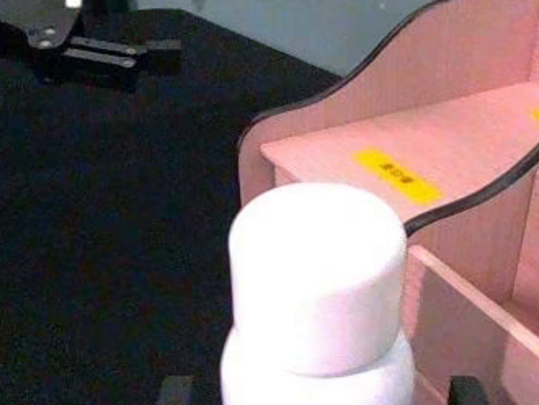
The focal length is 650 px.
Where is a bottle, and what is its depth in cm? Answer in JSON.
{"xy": [316, 371], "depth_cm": 12.5}
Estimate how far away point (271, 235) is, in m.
0.124
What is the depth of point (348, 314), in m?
0.118
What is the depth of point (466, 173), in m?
0.276
